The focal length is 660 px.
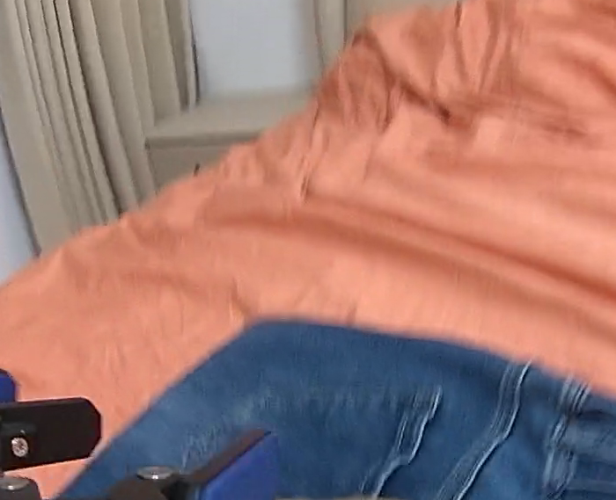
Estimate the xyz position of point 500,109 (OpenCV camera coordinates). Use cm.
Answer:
(26.8, -20.3, 89.2)

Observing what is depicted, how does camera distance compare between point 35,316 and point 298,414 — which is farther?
point 35,316

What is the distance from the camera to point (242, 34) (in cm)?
177.0

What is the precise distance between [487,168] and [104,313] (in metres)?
0.452

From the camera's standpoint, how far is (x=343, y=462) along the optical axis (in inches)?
13.43

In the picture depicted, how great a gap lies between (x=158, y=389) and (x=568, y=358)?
0.978 feet

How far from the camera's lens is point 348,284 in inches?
21.60

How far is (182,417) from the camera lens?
412 mm

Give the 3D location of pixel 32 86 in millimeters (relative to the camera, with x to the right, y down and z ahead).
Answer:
(-606, -349, 1300)

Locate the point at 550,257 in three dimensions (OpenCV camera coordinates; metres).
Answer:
(0.202, 0.005, 0.524)

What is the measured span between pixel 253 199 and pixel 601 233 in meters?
0.368

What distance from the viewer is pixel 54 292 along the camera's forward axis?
0.649 metres

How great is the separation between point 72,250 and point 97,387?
293 millimetres

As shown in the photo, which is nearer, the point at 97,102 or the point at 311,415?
the point at 311,415

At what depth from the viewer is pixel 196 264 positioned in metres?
0.638

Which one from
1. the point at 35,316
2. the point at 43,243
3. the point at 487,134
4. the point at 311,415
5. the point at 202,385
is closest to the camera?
the point at 311,415

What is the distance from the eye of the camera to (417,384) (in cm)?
38.1

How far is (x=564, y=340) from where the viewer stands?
1.441 feet

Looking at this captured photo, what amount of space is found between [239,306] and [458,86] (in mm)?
596

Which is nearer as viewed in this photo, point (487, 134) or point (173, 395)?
point (173, 395)

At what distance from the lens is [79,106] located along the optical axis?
1425mm

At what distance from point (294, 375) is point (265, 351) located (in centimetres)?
4.3

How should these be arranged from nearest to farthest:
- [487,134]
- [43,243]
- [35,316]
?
[35,316], [487,134], [43,243]
